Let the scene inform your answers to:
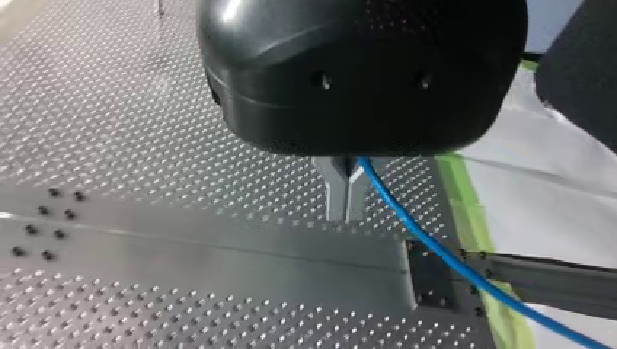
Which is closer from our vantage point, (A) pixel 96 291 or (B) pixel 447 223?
(A) pixel 96 291

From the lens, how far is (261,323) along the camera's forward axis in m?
0.473

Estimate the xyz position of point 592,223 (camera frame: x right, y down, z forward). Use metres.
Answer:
(0.450, 0.056, 0.715)

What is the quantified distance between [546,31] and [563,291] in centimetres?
83.6

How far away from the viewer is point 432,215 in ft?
2.116

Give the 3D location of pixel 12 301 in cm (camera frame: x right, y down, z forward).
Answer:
(-29.8, 11.2, 43.7)

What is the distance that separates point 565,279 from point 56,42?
886mm

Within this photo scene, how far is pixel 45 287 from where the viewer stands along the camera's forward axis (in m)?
0.453

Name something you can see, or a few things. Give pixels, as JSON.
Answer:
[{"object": "blue cable", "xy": [428, 243]}]

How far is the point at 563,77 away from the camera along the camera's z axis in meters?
0.988

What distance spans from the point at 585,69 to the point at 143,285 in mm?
960

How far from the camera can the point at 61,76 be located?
27.53 inches

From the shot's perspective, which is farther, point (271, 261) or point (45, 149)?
point (45, 149)

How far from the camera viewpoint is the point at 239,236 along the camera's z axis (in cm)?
54.8

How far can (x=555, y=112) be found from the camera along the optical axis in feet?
3.281

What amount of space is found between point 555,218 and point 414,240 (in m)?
0.269

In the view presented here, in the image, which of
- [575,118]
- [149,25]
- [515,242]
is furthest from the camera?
[575,118]

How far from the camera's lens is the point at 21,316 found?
0.428 m
